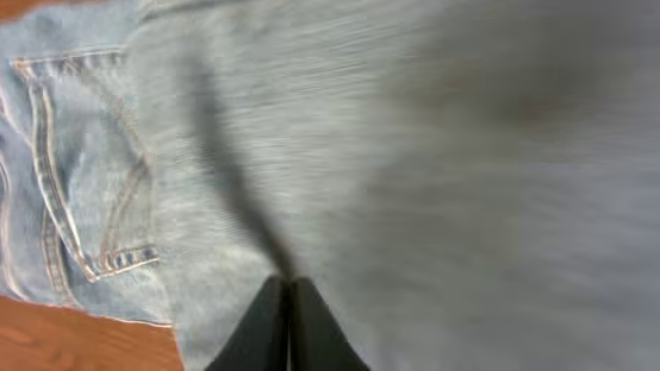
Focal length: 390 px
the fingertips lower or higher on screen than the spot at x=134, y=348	higher
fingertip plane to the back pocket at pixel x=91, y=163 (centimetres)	14.0
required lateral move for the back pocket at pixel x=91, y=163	left
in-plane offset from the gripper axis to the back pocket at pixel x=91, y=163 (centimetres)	left by 12.1, then down by 3.1
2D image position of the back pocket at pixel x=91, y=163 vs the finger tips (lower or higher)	higher
